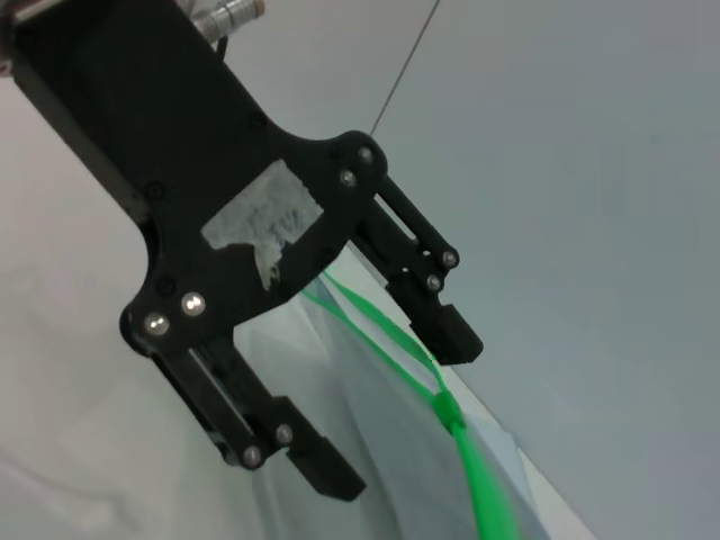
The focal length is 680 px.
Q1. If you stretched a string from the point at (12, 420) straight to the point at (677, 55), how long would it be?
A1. They're about 39.5 centimetres apart.

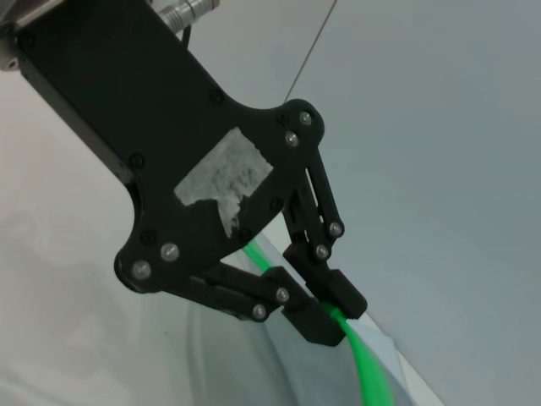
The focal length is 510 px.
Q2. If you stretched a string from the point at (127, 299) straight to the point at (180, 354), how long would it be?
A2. They're about 5.5 centimetres apart.

